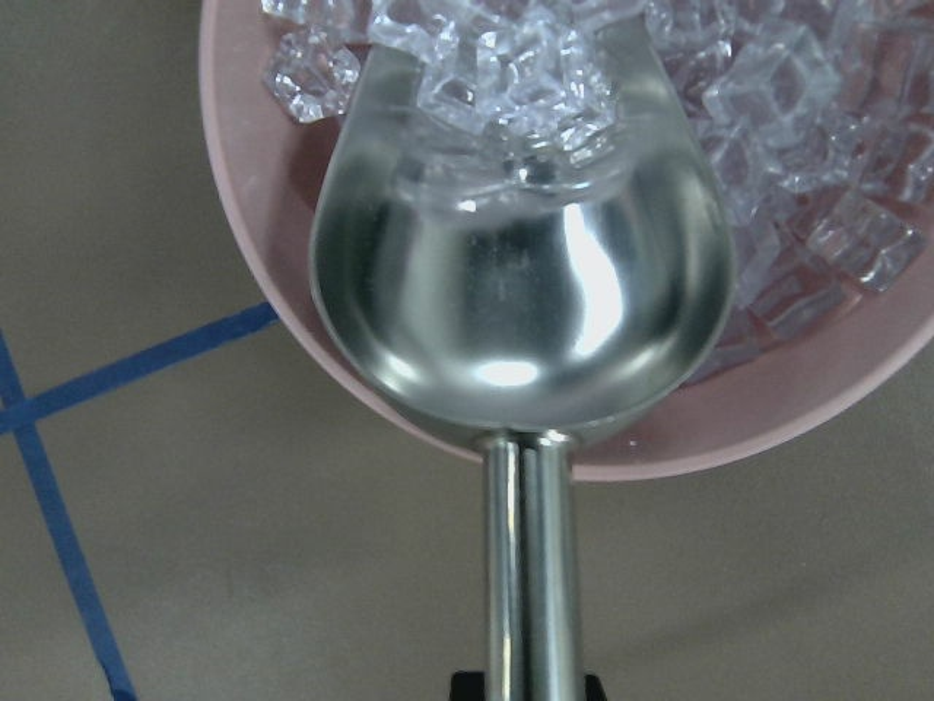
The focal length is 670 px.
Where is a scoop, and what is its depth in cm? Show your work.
Location: (520, 332)
Endpoints: (397, 408), (732, 263)
Apparent span = sqrt((732 - 397)**2 + (408 - 263)**2) = 365 px
Real span ~ 8.4 cm
Distance from the camera = focal length * real span / apparent span = 670 * 8.4 / 365 = 15.4 cm
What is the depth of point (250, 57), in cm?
19.0
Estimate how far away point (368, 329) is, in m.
0.151
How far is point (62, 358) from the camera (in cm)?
27.2
